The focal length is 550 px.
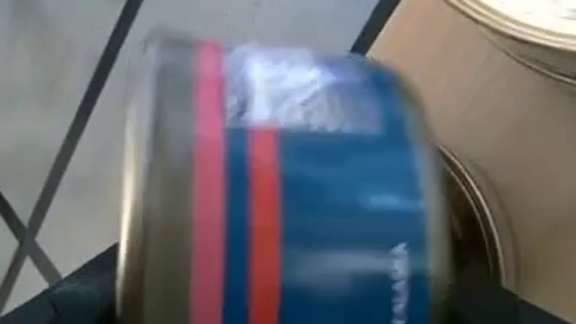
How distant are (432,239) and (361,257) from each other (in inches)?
0.44

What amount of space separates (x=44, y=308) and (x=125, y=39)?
5.385ft

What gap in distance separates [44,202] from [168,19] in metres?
0.76

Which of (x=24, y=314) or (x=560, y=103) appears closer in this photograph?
(x=24, y=314)

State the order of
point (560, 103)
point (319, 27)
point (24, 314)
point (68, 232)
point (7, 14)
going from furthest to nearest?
point (7, 14), point (68, 232), point (319, 27), point (560, 103), point (24, 314)

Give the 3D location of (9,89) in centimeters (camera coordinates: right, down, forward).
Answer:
(-103.3, -26.8, 189.4)

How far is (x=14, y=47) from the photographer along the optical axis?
6.210 ft

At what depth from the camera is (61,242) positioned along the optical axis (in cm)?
168.0

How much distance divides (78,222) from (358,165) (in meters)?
1.71

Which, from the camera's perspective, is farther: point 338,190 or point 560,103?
point 560,103

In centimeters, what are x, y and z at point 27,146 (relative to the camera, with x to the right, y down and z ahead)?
(-91.4, -5.3, 180.7)

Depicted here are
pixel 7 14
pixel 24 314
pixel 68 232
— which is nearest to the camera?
pixel 24 314

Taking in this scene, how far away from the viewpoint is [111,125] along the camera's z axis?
62.69 inches

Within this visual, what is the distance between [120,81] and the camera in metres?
1.59

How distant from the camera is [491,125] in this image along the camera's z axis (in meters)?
0.17

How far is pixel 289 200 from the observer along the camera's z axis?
7.1 cm

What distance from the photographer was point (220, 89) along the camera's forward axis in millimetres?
78

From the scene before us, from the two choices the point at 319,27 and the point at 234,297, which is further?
the point at 319,27

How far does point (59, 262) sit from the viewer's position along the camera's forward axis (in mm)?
1679

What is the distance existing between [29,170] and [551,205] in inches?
75.06

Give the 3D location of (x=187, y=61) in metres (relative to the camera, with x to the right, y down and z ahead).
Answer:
(-0.015, -0.015, 0.081)

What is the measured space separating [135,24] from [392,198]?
1.62 m

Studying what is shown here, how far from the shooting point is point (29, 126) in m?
1.82
